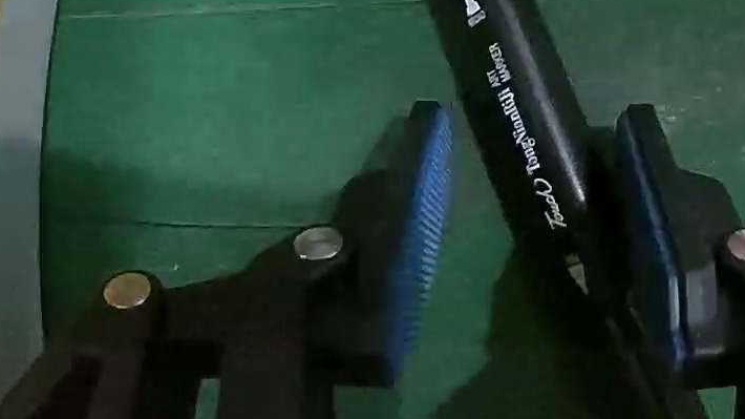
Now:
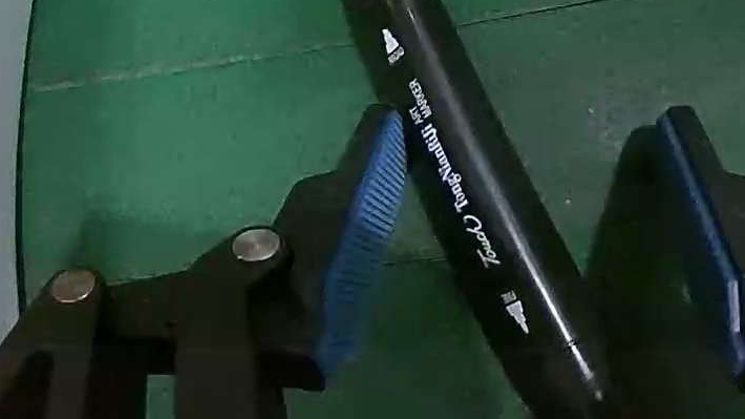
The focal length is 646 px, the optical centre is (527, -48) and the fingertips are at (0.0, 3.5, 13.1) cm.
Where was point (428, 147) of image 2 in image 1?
[504, 109]
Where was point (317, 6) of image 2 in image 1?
out of view
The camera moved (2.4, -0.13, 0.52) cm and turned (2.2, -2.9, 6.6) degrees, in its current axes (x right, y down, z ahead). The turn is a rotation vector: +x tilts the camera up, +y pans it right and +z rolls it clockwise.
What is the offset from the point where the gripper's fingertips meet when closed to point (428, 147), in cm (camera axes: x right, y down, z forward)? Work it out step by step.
In image 1: (504, 109)
Lens distortion: small
Without the rotation = (504, 109) rotated by (-2.2, 2.9, -6.6) degrees = (556, 135)
Shift in x = 556 - 428 = 128 px
Pixels from centre = 556 - 527 = 29 px
Depth = (focal length * move right - pixels from centre * move ahead) / shift = (646 * 2.4 - 29 * 0.52) / 128 = (1550.4 - 15.08) / 128 = 1535.32 / 128 = 12.0 cm
Right of the camera ~ -1.9 cm
Down from the camera ~ 3.8 cm
From the fingertips = (right, down, depth) - fingertips = (-1.9, 3.8, 12.0) - (0.0, 3.5, 13.1) = (-1.9, 0.3, -1.1) cm
Between the fingers? yes
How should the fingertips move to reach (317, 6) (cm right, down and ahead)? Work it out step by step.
In image 1: out of view, so can't triangulate
Estimated depth ~ 14.2 cm
Right of the camera ~ -4.8 cm
Down from the camera ~ 1.3 cm
From the fingertips = (right, down, depth) - fingertips = (-4.8, 1.3, 14.2) - (0.0, 3.5, 13.1) = (-4.8, -2.2, 1.1) cm
Between the fingers? no
